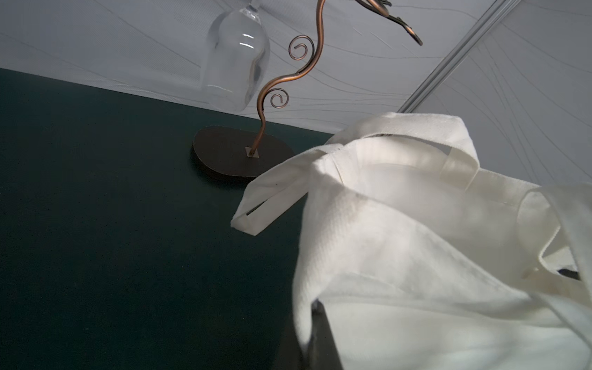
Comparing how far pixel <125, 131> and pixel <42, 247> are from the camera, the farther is pixel <125, 131>.
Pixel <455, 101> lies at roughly 65.8 cm from the camera.
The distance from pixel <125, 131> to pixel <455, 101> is 79.7 cm.
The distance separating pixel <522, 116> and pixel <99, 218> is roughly 84.4 cm.
